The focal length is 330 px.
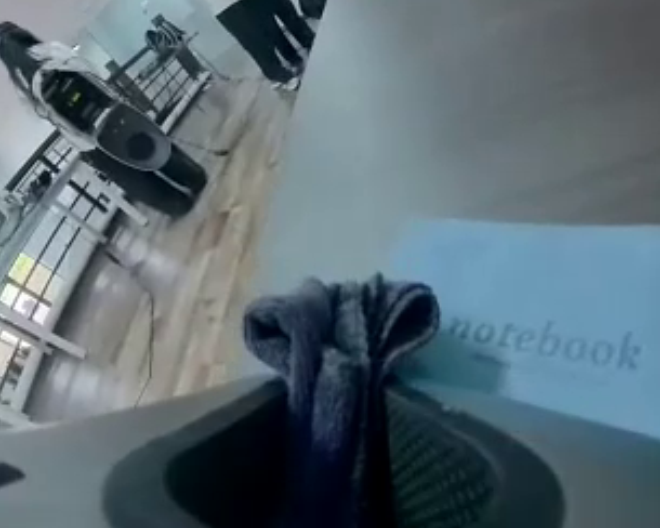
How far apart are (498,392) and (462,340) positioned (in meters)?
0.025

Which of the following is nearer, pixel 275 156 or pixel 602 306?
pixel 602 306

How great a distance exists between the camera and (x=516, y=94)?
18.5 cm

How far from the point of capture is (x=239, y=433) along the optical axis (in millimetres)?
83

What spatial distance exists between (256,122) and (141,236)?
1.266m

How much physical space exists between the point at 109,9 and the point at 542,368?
18.438 feet

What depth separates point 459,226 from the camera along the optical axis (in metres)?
0.156

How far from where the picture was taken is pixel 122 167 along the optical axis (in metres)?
2.220

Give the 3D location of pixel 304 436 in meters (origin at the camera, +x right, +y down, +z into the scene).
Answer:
(-0.008, 0.056, 0.102)

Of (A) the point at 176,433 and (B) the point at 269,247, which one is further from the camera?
(B) the point at 269,247

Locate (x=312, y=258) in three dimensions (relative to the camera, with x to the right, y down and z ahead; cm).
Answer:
(-1.1, -0.3, 20.6)

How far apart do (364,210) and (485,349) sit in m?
0.115

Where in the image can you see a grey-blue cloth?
(334, 340)

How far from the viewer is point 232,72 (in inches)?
149.94

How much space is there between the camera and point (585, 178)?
0.134 m

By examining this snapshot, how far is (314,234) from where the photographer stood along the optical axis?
0.217 m

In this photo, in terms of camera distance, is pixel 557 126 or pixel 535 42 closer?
pixel 557 126

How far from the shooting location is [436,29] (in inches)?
11.43
